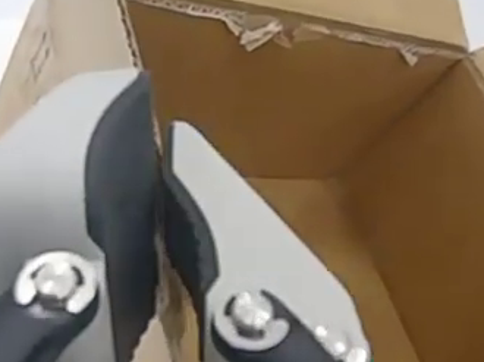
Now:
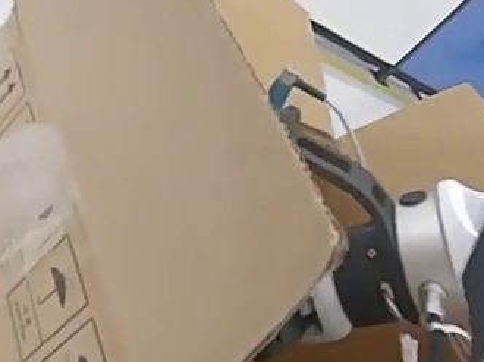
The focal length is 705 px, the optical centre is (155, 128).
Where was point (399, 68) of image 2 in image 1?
out of view
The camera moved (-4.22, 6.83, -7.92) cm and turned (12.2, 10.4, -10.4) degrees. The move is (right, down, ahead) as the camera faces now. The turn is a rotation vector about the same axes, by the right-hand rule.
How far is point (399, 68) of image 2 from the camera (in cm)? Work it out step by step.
Same point in image 1: out of view, so can't triangulate
Depth ≈ 421.5 cm
